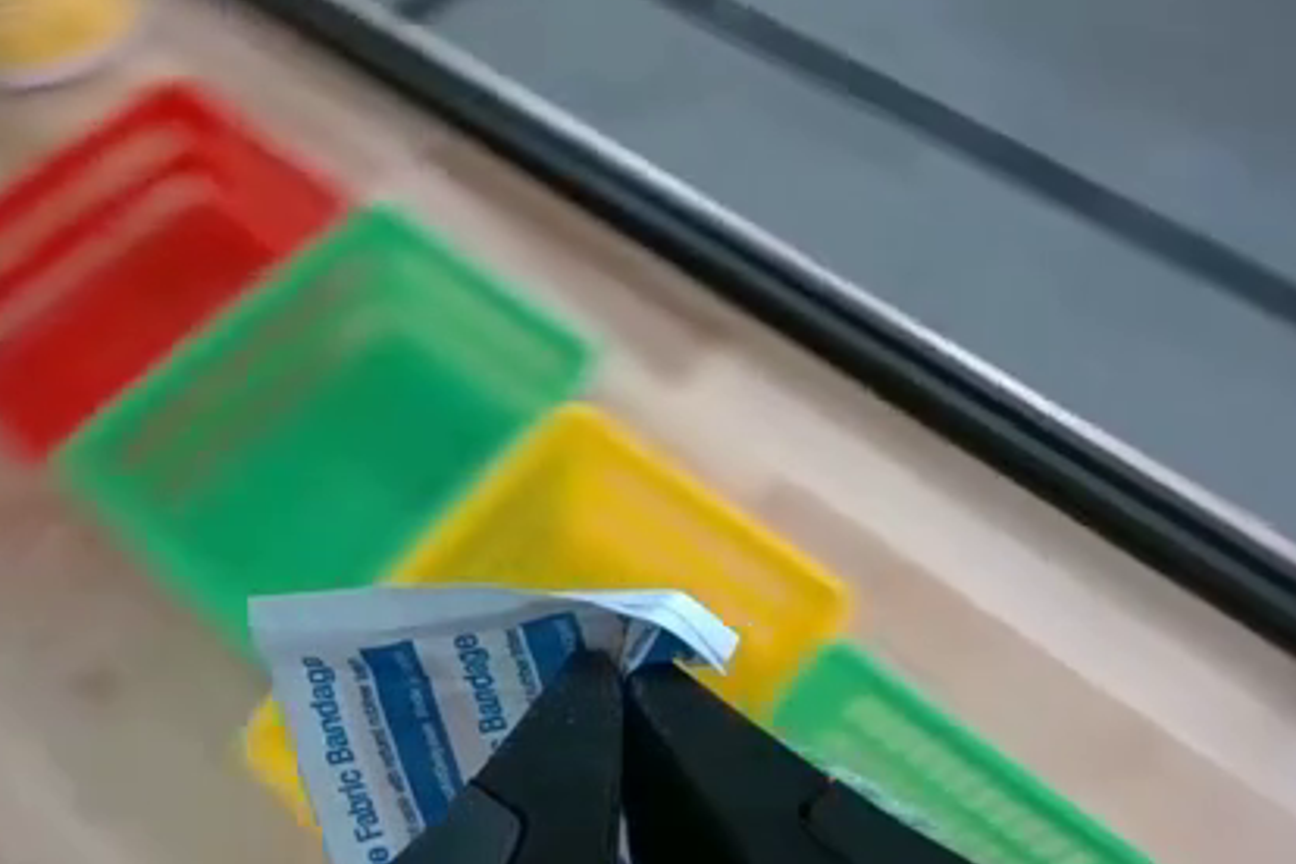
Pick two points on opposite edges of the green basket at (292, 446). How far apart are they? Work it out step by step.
Physical size ≈ 15.8 cm
Edge pixels: (157, 575), (475, 268)
Size in the image = sqrt((475 - 157)^2 + (575 - 268)^2) = 442 px
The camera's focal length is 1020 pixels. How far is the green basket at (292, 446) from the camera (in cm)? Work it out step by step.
Distance = focal length * physical size / size in the image = 1020 * 15.8 / 442 = 36.5 cm
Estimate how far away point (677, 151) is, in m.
1.713
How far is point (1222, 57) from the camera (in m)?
1.812
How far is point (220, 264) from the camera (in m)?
0.438
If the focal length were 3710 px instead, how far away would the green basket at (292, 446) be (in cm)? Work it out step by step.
Distance = focal length * physical size / size in the image = 3710 * 15.8 / 442 = 132.6 cm
